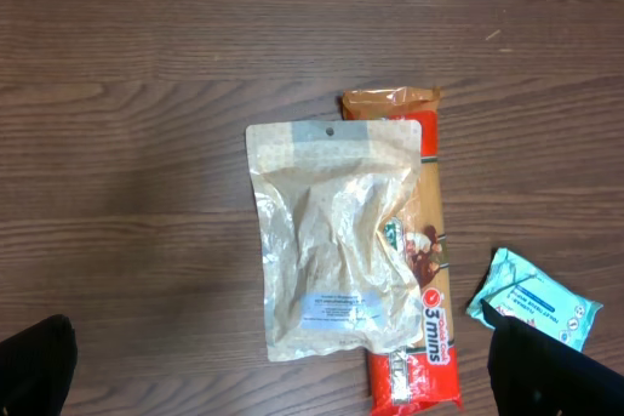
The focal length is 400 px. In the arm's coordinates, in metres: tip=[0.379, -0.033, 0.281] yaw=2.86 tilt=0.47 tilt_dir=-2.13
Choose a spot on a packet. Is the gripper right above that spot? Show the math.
Packet: at (521, 292)
Spot straight below the gripper: (236, 231)
Offset right in the picture ≈ 0.289 m
Offset up in the picture ≈ -0.062 m
Picture right, in the arm's axes = (cos(yaw), sin(yaw)) = (cos(2.86), sin(2.86)) = (-0.961, 0.278)
Picture up, in the arm's axes = (-sin(yaw), cos(yaw)) = (-0.278, -0.961)
Move = offset right × picture right + offset up × picture up = 0.289 × (-0.961, 0.278) + (-0.062) × (-0.278, -0.961) = (-0.260, 0.140) m
Target = tip + move = (0.379, -0.033) + (-0.260, 0.140) = (0.119, 0.107) m
Length of the move = √((-0.260)² + 0.140²) = 0.295 m
Lined up (within 0.02 m)? 0.295 ≥ 0.02, so no
